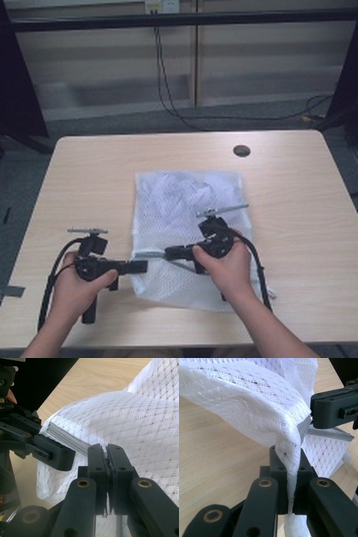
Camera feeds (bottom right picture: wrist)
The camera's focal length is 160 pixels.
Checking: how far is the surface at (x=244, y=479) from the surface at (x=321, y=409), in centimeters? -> Around 9.3cm, point to point.
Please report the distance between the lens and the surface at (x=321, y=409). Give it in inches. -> 4.9in from the camera.
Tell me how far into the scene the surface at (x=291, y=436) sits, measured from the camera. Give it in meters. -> It's 0.084m away.
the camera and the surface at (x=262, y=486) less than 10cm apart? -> Yes
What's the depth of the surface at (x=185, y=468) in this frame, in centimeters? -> Depth: 12.3cm.
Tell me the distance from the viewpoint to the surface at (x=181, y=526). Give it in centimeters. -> Roughly 10.9cm.
